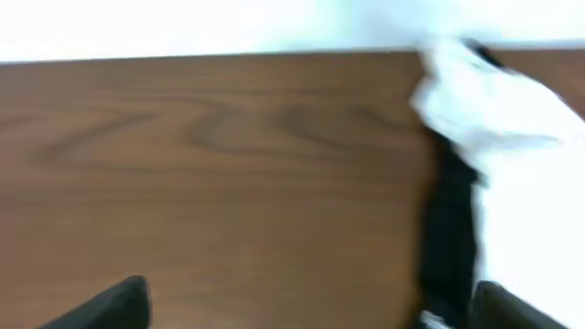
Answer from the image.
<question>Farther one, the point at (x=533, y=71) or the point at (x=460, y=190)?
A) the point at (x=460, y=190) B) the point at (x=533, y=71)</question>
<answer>B</answer>
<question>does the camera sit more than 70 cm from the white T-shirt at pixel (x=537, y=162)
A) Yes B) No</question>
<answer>B</answer>
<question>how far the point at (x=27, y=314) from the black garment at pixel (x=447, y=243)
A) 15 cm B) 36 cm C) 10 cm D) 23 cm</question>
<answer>B</answer>
